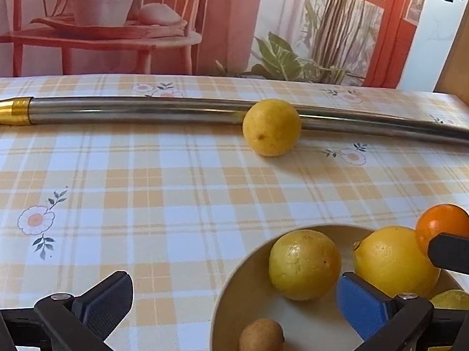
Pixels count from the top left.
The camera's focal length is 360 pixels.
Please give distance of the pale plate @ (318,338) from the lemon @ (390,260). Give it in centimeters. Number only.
6.8
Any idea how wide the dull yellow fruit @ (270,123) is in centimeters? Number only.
5.6
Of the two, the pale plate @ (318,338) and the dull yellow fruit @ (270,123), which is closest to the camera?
pale plate
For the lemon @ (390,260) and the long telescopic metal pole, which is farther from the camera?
long telescopic metal pole
